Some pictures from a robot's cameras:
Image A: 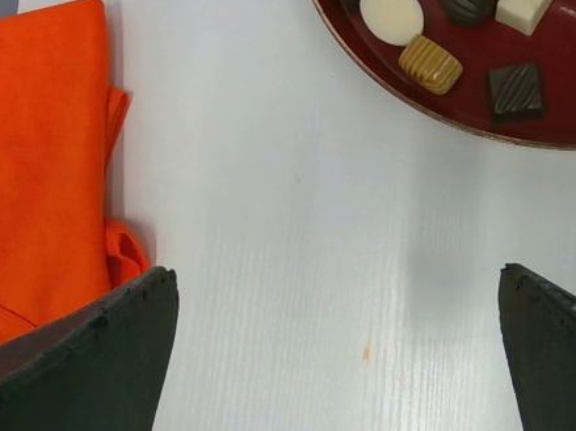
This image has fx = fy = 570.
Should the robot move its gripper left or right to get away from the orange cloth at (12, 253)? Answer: Right.
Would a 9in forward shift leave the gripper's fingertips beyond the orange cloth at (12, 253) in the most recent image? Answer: Yes.
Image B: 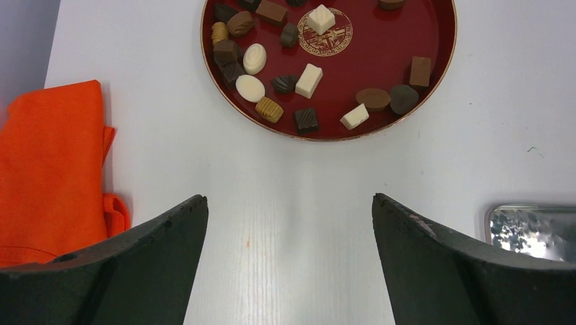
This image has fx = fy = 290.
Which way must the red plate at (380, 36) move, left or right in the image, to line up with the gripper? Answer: Left.
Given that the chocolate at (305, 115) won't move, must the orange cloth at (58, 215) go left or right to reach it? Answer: Right.
